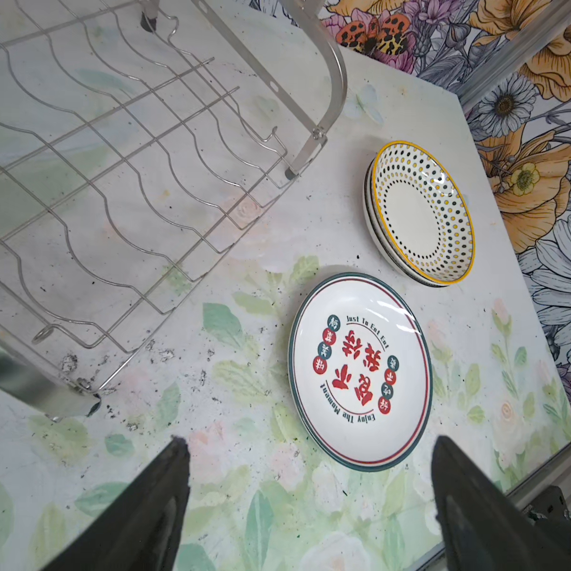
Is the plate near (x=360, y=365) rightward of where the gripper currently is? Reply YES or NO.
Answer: YES
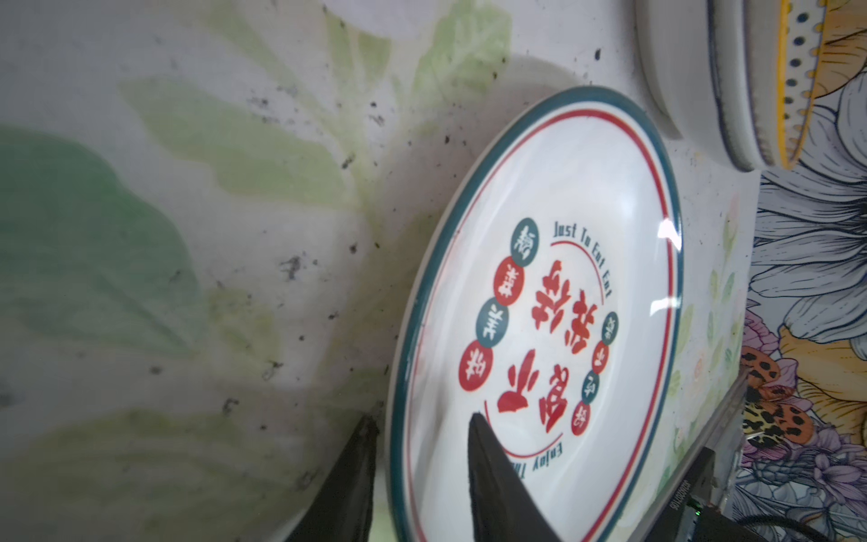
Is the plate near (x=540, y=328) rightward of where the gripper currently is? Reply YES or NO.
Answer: YES
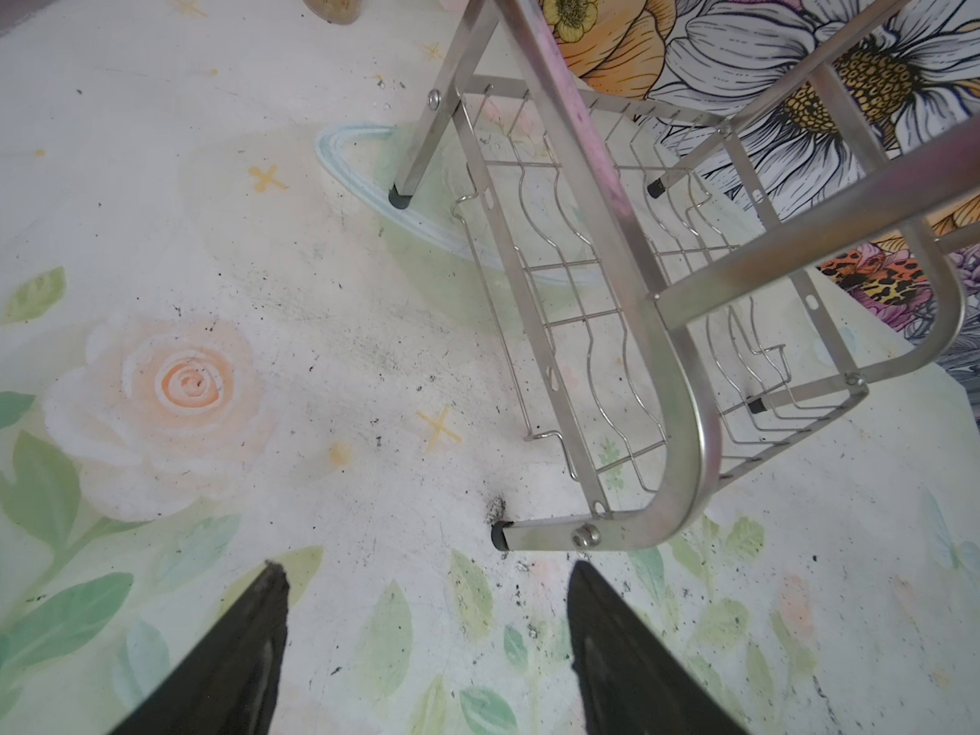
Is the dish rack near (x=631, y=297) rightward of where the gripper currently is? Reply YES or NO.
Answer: YES
